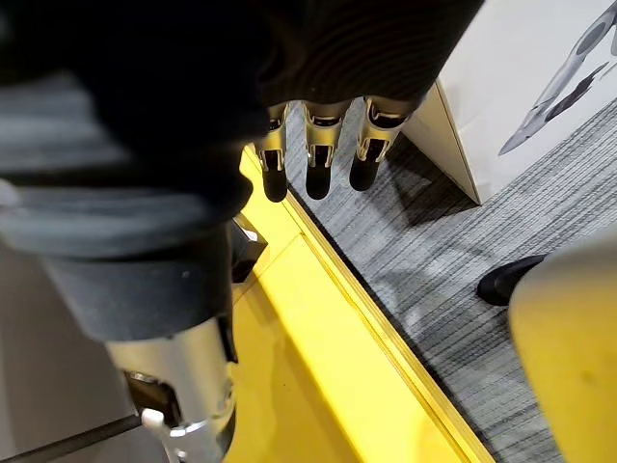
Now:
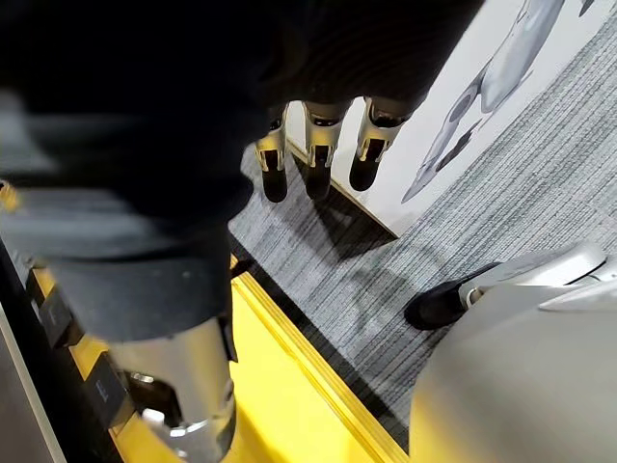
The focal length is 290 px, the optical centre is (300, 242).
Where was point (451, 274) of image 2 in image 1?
[538, 248]
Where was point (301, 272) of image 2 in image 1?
[364, 235]
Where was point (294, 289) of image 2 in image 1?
[355, 252]
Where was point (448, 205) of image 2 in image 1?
[546, 172]
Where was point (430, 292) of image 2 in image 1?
[508, 266]
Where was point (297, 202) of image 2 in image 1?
hidden
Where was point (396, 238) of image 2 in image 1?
[478, 205]
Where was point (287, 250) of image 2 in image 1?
[353, 211]
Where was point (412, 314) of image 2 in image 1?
[484, 287]
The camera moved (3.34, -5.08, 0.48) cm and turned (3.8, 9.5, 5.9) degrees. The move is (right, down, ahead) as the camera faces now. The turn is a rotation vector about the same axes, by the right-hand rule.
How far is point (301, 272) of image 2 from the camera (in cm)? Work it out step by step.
Same point in image 1: (364, 235)
Lens distortion: small
With the camera's turn undone = (364, 235) rotated by (-3.8, -9.5, -5.9) degrees = (315, 250)
Parallax in y = 250 − 272 = -22 px
Pixels from centre = 250 − 242 = 8 px
Depth = (focal length × move down − pixels from centre × move ahead) ÷ parallax = (290 × (-5.08) − 8 × 0.48) ÷ (-22) = (-1473.2 − 3.84) ÷ (-22) = -1477.04 ÷ (-22) = 67.1 cm
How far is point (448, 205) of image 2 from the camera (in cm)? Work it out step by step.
Same point in image 1: (546, 172)
Lens distortion: small
With the camera's turn undone = (546, 172) rotated by (-3.8, -9.5, -5.9) degrees = (464, 179)
Parallax in y = 179 − 205 = -26 px
Pixels from centre = 179 − 242 = -63 px
Depth = (focal length × move down − pixels from centre × move ahead) ÷ parallax = (290 × (-5.08) − (-63) × 0.48) ÷ (-26) = (-1473.2 − (-30.24)) ÷ (-26) = -1442.96 ÷ (-26) = 55.5 cm
